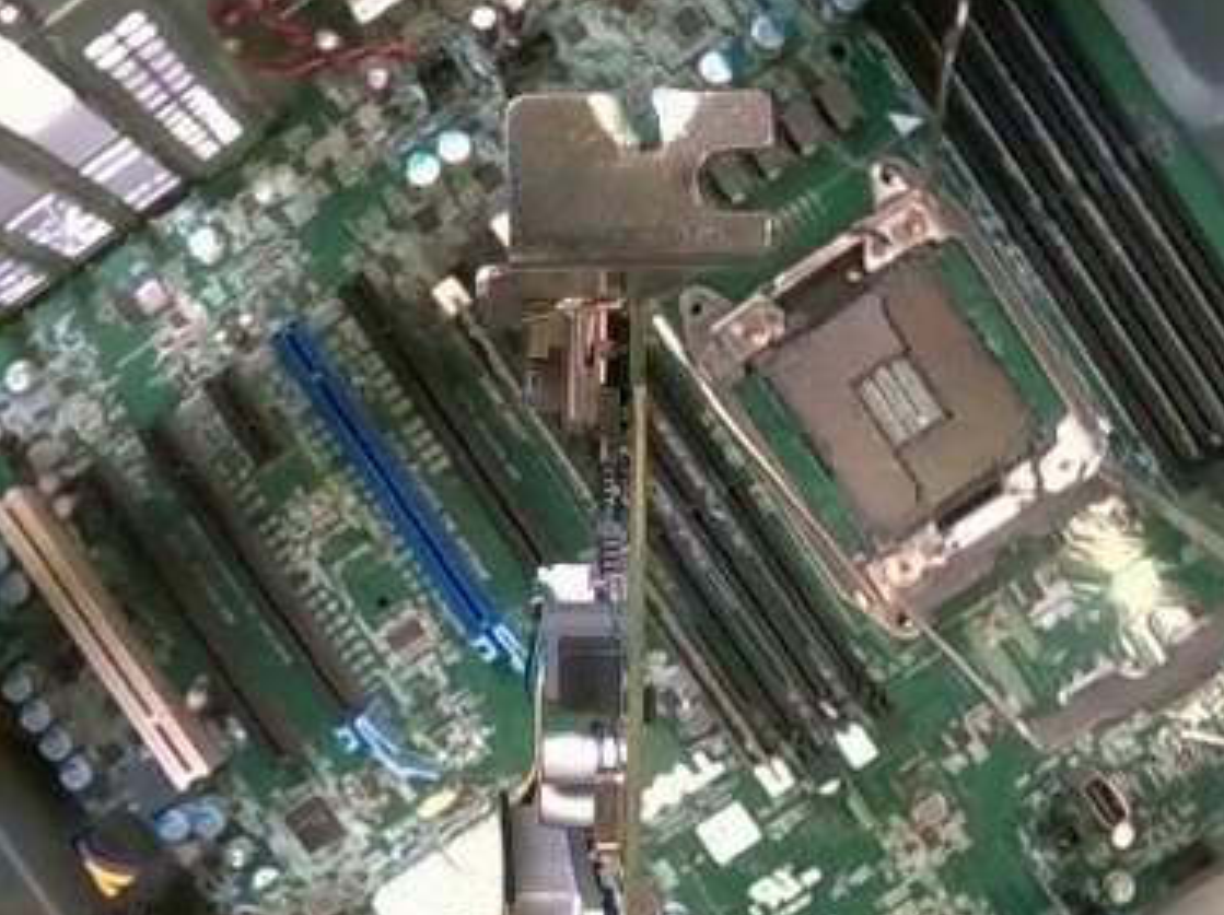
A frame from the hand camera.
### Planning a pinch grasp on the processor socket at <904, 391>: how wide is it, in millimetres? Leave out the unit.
75

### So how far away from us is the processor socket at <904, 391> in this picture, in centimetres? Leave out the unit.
31.5

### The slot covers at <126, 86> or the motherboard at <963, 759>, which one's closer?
slot covers

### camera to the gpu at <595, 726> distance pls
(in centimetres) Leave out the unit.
14.4

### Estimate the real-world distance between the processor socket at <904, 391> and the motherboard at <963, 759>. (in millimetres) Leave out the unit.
93

